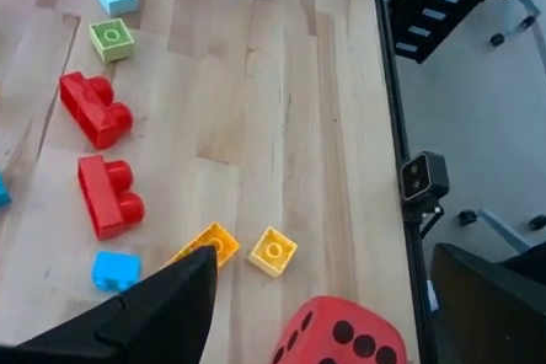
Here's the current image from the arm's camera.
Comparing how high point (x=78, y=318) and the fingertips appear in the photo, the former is lower.
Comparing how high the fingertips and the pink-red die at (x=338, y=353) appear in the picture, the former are higher.
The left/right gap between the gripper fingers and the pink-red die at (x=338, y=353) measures 23 mm right.
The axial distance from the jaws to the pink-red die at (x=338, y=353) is 127 mm.
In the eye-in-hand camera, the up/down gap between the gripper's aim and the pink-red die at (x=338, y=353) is 147 mm down.
